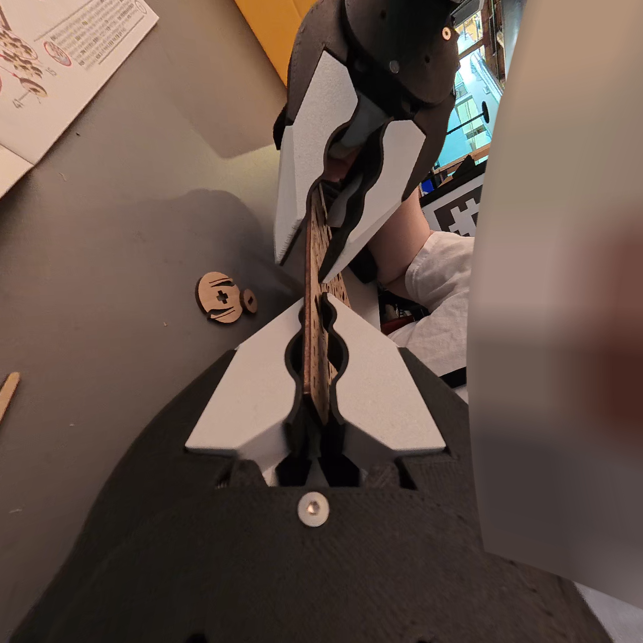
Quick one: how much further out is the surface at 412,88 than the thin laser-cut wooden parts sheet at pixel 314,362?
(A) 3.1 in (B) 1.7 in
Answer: (B)
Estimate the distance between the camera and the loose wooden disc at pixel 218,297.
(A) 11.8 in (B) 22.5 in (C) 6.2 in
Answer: (C)
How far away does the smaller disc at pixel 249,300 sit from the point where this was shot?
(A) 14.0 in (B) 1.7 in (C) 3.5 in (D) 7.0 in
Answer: (D)
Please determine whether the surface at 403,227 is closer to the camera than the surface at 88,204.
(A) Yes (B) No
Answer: (B)
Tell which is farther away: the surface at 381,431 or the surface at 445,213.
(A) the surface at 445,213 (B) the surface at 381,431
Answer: (A)
